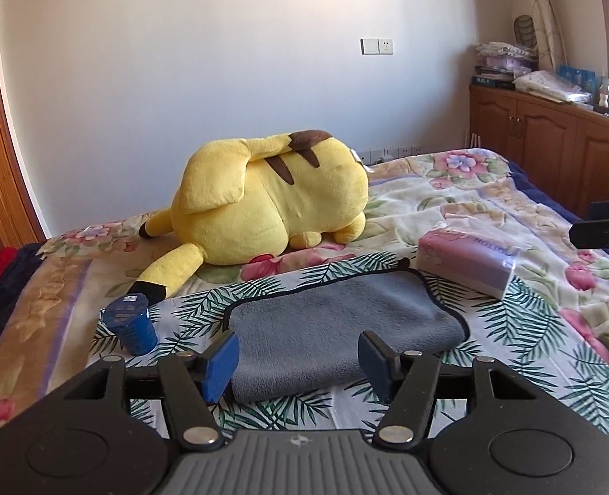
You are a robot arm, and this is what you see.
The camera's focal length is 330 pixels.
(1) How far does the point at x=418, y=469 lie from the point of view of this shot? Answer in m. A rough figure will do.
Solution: Around 0.05 meters.
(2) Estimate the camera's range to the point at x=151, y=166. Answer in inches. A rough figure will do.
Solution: 58 inches or so.
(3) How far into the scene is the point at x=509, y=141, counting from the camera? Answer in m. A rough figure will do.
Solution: Estimated at 1.40 meters.
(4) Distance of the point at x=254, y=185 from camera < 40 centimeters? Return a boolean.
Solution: false
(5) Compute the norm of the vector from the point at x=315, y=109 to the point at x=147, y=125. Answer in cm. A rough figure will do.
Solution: Roughly 82 centimeters.
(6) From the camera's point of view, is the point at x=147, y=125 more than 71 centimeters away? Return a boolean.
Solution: true
